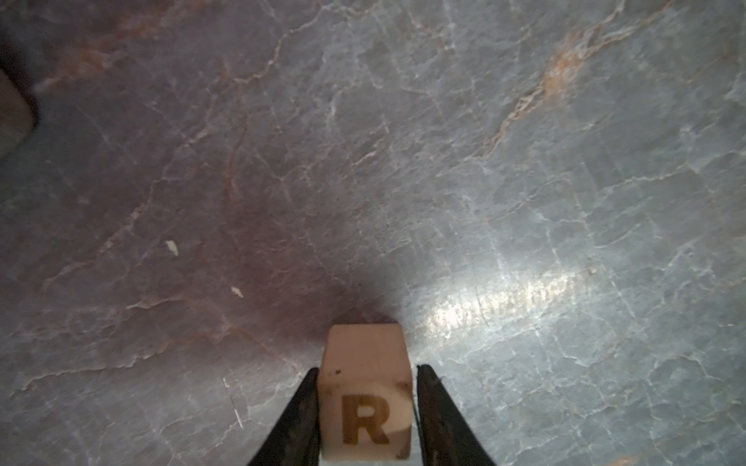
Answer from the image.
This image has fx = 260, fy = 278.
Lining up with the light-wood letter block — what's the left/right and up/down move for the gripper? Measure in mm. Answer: To point right at the light-wood letter block, I need to shift 1 mm to the left and 14 mm up.
